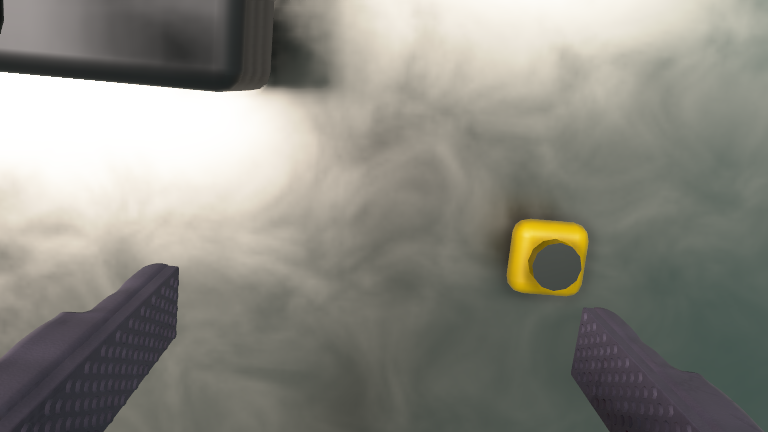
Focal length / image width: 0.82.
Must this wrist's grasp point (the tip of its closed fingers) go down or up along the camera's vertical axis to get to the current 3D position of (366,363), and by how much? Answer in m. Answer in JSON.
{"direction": "down", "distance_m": 0.048}

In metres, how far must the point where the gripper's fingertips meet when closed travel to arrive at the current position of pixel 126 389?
0.078

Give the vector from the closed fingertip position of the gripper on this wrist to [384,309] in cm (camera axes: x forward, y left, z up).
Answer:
(14.4, -0.2, -1.7)

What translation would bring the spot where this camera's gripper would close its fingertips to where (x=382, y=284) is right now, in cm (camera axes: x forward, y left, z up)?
(14.1, -0.1, -0.3)

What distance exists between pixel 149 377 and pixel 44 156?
5.14 inches

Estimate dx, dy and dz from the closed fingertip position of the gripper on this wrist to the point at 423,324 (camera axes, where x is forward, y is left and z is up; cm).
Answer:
(14.6, -2.3, -2.6)

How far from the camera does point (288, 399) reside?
0.358m

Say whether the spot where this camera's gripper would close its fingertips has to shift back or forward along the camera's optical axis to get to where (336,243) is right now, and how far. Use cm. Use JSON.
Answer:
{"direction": "forward", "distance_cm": 13.5}

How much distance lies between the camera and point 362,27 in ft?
1.045

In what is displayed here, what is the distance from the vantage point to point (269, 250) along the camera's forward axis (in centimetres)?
34.0

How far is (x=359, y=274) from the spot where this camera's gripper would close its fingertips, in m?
0.140

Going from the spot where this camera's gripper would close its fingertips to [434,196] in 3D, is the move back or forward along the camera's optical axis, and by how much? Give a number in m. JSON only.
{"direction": "forward", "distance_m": 0.132}

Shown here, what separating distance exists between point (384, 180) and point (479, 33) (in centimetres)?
8.9

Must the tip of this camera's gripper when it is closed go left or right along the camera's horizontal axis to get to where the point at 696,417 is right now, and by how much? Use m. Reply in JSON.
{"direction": "right", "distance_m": 0.069}

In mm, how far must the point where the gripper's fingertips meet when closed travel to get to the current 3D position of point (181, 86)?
101

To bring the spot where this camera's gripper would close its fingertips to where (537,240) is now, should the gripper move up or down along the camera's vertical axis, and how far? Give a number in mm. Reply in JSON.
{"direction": "up", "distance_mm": 22}

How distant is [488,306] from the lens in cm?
35.1

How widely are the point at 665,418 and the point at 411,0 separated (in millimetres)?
235

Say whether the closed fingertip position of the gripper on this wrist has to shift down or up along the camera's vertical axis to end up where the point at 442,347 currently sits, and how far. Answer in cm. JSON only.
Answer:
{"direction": "down", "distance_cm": 3.9}

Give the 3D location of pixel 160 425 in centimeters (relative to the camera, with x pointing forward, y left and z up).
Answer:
(35.9, 12.6, -11.8)
